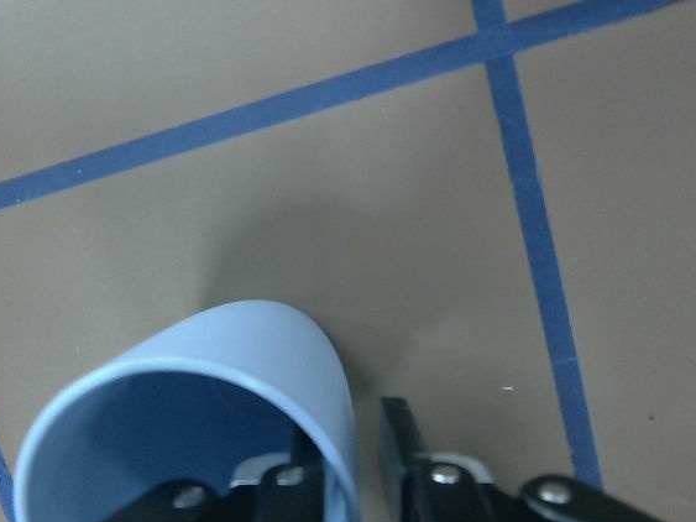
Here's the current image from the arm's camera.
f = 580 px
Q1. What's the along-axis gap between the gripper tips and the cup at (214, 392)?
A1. 62 mm.

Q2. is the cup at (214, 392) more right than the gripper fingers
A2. Nope.

